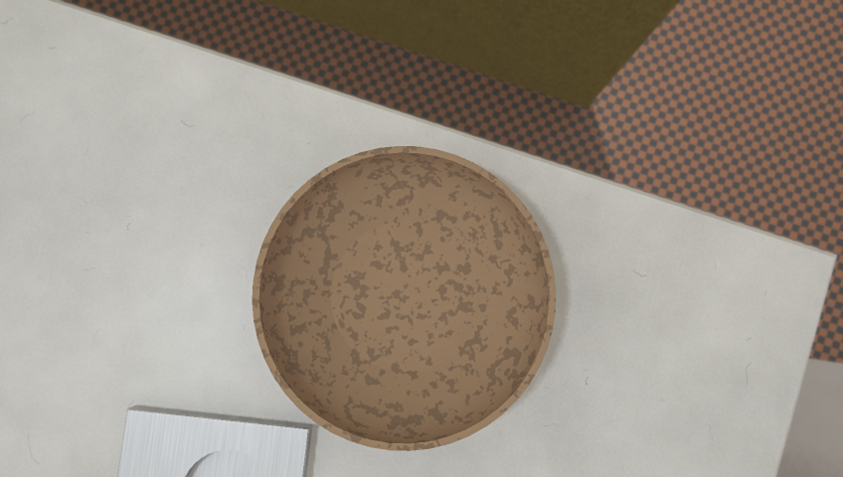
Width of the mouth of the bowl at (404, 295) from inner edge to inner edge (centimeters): 10.4
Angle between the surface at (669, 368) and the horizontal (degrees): 0
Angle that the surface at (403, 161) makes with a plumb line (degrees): 20
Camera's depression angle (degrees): 85
